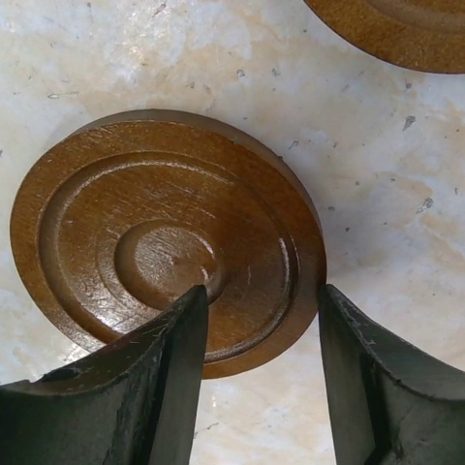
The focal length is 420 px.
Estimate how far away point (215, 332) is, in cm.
16.4
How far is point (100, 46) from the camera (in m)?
0.120
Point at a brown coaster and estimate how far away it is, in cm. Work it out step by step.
Location: (163, 207)
Edges: (14, 201), (324, 275)
Span in the image = √((324 − 14)² + (275 − 201)²) = 319 px
True span ≈ 10.8 cm
Distance from the camera = focal length × true span ÷ span in the image = 420 × 10.8 ÷ 319 = 14.2 cm
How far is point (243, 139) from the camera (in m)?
0.129
